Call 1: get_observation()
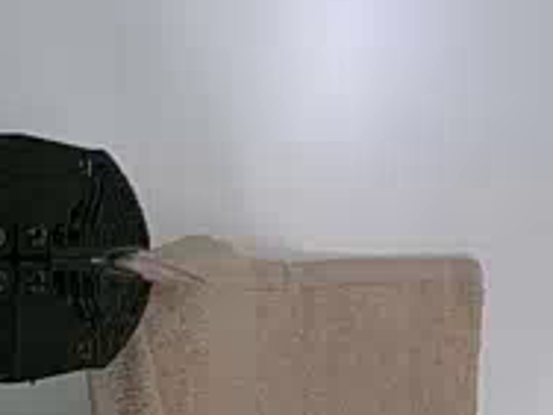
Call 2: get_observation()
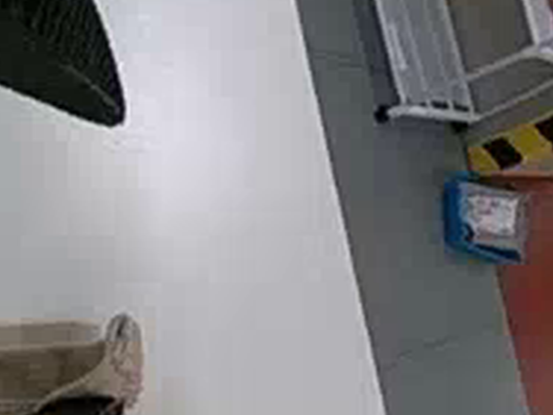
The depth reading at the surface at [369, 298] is 158.4 cm.
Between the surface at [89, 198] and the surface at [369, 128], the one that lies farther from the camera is the surface at [369, 128].
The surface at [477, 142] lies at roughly 201.8 cm from the camera.
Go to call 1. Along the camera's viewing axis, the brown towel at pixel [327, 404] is 36.0 cm out.
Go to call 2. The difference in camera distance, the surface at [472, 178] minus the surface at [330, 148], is 29.8 cm.
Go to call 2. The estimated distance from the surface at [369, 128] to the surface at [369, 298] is 49.2 cm.
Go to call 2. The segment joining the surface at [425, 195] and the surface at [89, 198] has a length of 162.4 cm.
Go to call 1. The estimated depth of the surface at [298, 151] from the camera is 37.6 cm.
